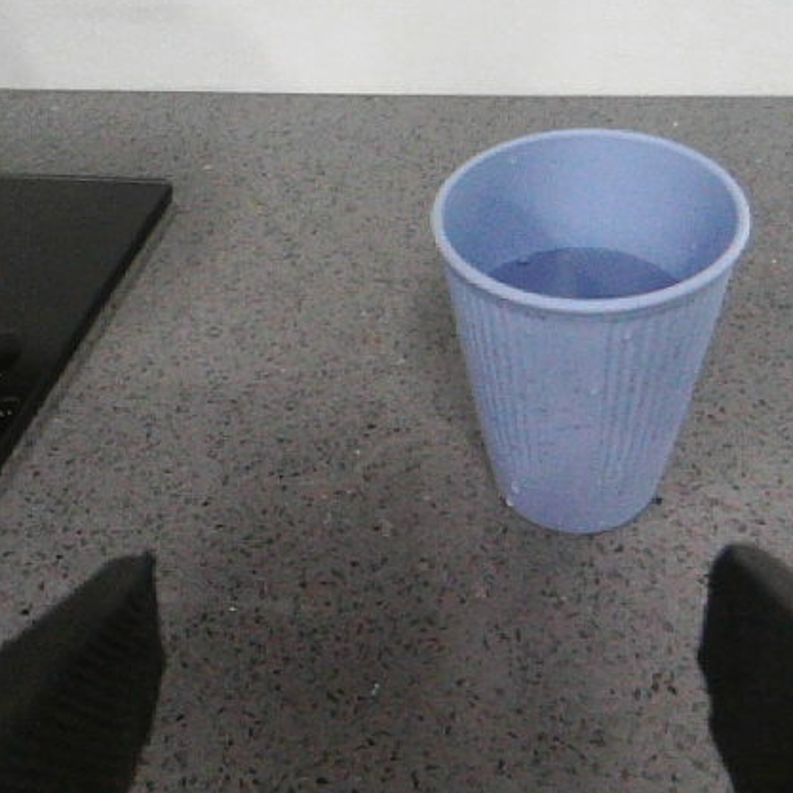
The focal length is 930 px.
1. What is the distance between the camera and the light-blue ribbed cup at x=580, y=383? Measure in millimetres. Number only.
236
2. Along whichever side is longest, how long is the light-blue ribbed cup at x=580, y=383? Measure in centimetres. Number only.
11.2
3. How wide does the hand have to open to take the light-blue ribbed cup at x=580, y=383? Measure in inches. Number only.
2.8
